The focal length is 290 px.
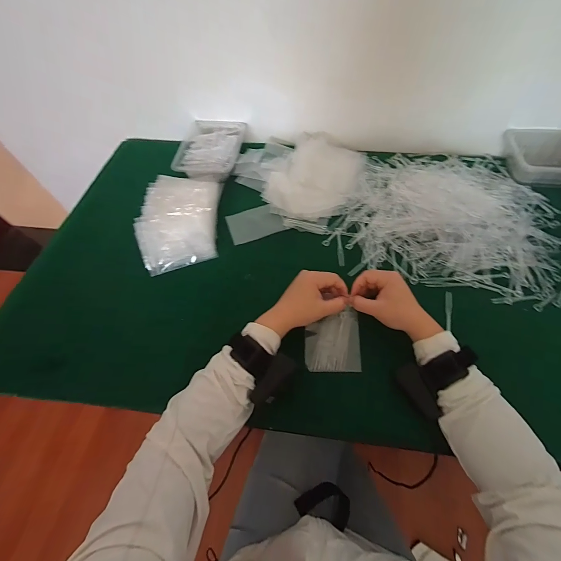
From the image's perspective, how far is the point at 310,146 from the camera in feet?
2.086

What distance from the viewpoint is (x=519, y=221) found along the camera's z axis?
0.504 meters

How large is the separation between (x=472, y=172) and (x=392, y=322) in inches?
16.61

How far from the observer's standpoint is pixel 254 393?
1.247 ft

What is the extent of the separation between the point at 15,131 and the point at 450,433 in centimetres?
115.5

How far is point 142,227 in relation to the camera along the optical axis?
52.9 centimetres

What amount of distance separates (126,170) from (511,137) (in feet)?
2.783

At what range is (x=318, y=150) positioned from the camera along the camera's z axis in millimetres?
630

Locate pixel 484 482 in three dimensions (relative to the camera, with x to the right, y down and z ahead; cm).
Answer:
(22.7, 22.3, 31.1)

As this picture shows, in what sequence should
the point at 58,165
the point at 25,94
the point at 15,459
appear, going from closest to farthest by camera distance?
the point at 25,94
the point at 58,165
the point at 15,459

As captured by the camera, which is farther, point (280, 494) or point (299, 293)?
point (280, 494)

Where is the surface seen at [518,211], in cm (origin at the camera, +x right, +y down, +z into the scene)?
(46.0, -13.3, 52.5)

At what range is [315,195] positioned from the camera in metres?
0.583

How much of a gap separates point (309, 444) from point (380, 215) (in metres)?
0.432

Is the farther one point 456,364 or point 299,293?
point 299,293

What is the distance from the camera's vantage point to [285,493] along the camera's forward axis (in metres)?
0.483

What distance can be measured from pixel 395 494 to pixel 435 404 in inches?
32.10

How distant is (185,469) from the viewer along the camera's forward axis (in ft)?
1.064

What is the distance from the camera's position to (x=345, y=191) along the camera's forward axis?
593mm

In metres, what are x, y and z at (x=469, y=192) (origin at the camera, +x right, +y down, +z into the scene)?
(0.347, -0.161, 0.502)

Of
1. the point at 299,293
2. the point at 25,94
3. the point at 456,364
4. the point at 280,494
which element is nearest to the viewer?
the point at 456,364

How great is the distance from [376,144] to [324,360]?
0.654 meters

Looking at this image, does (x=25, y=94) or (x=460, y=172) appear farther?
(x=25, y=94)
